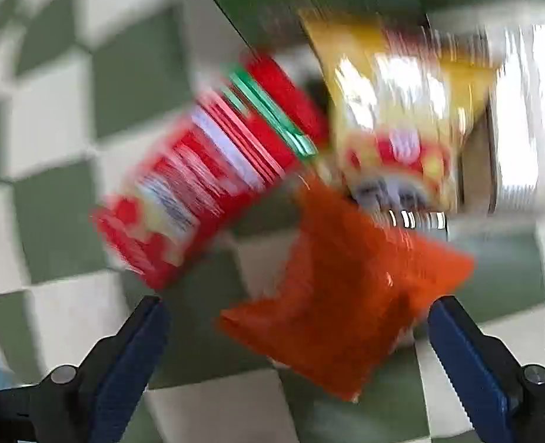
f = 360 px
Query: Roughly how far is the point at column 5, row 199 from the point at column 149, row 55 in the actual scene?
[A] 15.4 centimeters [B] 33.5 centimeters [C] 159.3 centimeters [D] 73.1 centimeters
Result: A
Query: What's the 3D distance the point at column 262, row 122 to the point at column 295, row 339?
[A] 3.1 centimeters [B] 5.6 centimeters [C] 10.3 centimeters
Result: C
Query: Tell me the distance from the viewpoint to the point at column 295, row 339.
[A] 8.3 centimeters [B] 16.0 centimeters
Result: B
